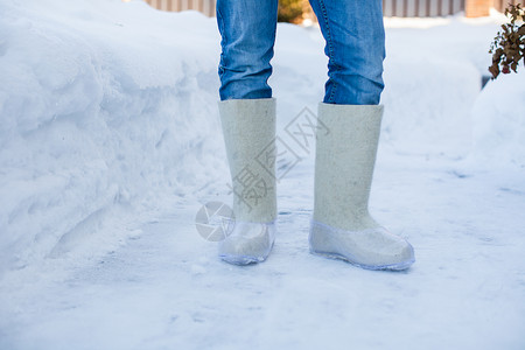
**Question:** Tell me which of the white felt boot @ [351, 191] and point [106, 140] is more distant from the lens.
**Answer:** Point [106, 140].

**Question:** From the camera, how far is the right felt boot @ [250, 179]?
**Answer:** Roughly 1.75m.

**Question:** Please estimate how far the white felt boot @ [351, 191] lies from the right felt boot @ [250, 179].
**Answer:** Roughly 0.23m.

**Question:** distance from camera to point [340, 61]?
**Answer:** Roughly 1.66m.

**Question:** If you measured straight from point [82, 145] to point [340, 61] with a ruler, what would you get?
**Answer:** Roughly 0.64m.

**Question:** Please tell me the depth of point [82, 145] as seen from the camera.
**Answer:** Roughly 1.83m.

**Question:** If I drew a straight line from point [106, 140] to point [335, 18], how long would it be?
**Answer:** Roughly 0.69m.

